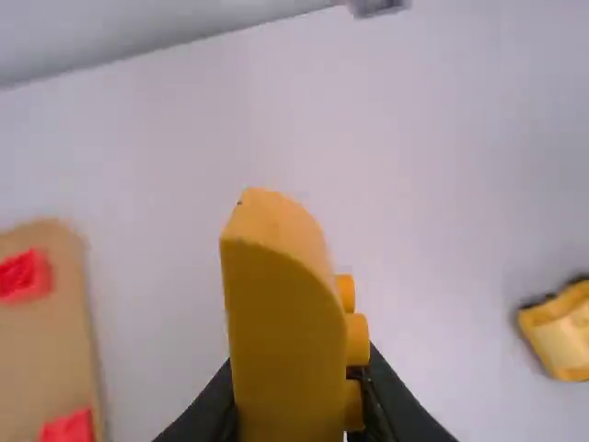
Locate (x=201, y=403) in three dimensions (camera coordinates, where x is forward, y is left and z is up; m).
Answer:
(0.061, 0.017, -0.031)

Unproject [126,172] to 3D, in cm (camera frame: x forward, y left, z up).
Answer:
(33.1, 16.3, 4.8)

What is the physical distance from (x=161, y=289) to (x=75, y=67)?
0.979ft

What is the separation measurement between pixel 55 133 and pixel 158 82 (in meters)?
0.111

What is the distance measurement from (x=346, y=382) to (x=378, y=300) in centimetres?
23.3

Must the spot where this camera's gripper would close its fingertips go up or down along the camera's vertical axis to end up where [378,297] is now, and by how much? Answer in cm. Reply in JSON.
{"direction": "down", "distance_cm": 2.6}

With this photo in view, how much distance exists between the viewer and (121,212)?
0.317 meters

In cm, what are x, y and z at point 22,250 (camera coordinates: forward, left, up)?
(30.1, 23.7, -2.2)

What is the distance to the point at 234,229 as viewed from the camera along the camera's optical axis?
6.0 cm

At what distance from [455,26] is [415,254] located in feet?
0.915

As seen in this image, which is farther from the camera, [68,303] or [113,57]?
[113,57]

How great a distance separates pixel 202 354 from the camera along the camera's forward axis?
0.913 ft

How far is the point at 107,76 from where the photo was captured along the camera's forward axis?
369 mm

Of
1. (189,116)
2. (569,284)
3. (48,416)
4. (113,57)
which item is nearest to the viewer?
(48,416)

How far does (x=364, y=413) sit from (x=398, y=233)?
25.7cm

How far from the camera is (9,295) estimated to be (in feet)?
0.913

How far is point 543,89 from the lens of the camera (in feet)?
1.229

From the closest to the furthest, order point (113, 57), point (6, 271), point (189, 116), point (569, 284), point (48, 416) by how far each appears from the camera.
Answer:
point (48, 416)
point (6, 271)
point (569, 284)
point (189, 116)
point (113, 57)

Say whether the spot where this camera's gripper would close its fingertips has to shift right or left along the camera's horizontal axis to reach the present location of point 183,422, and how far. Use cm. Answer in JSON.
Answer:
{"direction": "left", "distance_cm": 1.9}

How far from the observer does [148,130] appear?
34.7 cm

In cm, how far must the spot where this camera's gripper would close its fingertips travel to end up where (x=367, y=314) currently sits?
20.8

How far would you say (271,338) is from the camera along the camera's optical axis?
0.061m

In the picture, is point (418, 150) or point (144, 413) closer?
point (144, 413)

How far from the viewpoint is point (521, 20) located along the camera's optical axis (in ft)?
1.342

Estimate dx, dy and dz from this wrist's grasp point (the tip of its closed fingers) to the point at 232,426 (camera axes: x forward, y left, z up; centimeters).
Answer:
(-3.2, 1.3, -0.1)

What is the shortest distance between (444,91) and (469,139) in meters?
0.060
